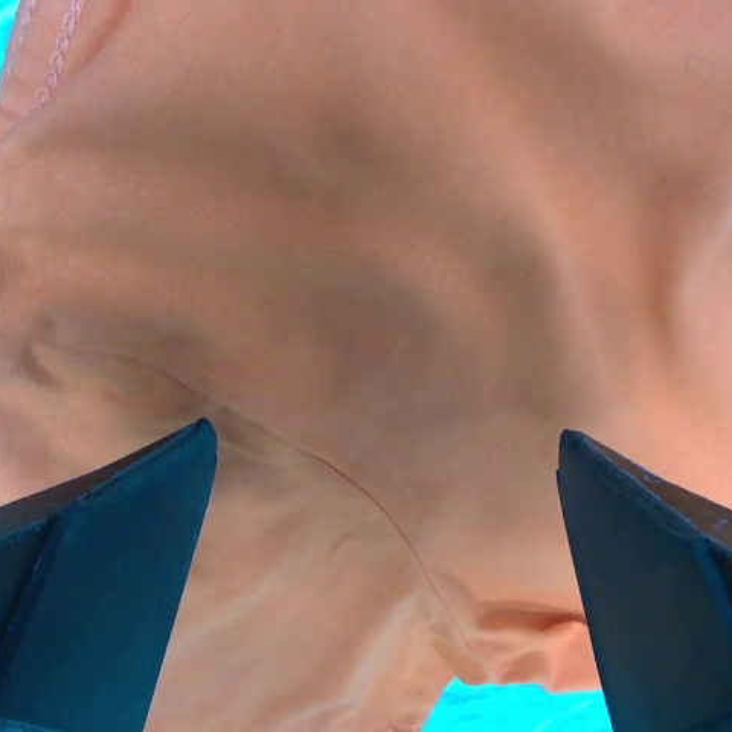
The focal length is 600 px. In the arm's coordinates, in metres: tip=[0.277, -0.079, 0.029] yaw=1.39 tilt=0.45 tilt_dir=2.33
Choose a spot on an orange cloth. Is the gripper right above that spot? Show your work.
Orange cloth: at (398, 240)
Spot straight below the gripper: (367, 398)
Gap right in the picture ≈ 0.009 m
Gap up in the picture ≈ 0.045 m
Picture right, in the arm's axes = (cos(yaw), sin(yaw)) = (cos(1.39), sin(1.39)) = (0.180, 0.984)
Picture up, in the arm's axes = (-sin(yaw), cos(yaw)) = (-0.984, 0.180)
Move = gap right * picture right + gap up * picture up = 0.009 * (0.180, 0.984) + 0.045 * (-0.984, 0.180) = (-0.043, 0.017) m
Goal = tip + move = (0.277, -0.079) + (-0.043, 0.017) = (0.234, -0.062) m
Length of the move = sqrt((-0.043)^2 + 0.017^2) = 0.046 m
Lined up (within 0.02 m)? 0.046 >= 0.02, so no
